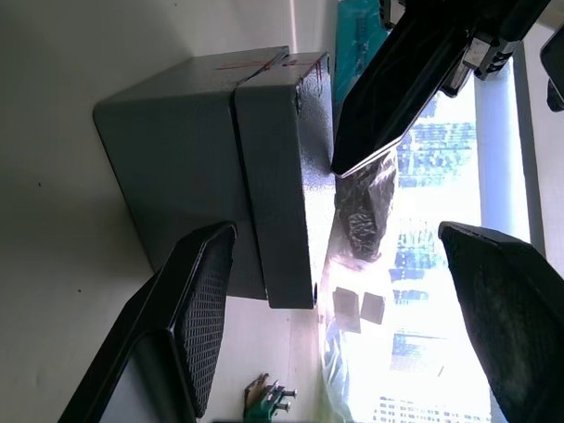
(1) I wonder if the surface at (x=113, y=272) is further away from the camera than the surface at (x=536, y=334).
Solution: Yes.
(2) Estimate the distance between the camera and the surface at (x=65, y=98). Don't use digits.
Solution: Nine centimetres.
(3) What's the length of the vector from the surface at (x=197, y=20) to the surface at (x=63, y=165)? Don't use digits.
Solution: Ten centimetres.
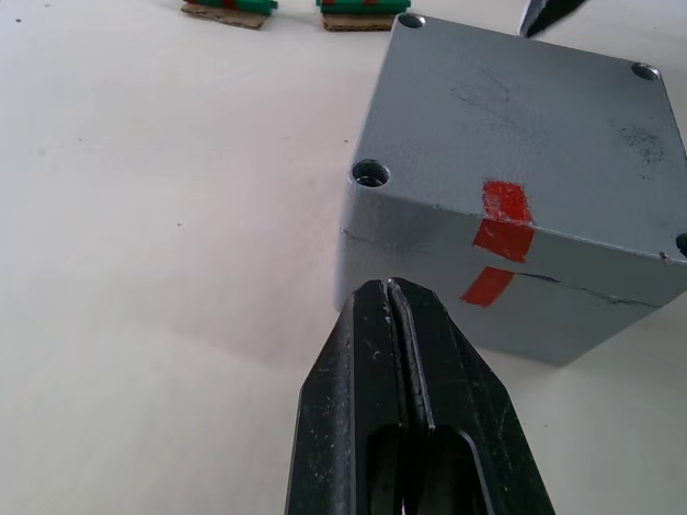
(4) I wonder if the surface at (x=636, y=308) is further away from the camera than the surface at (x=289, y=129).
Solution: No.
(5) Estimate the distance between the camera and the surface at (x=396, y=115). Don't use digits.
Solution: Ten centimetres.
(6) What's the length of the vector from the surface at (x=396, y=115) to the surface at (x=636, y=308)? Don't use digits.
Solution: Seven centimetres.
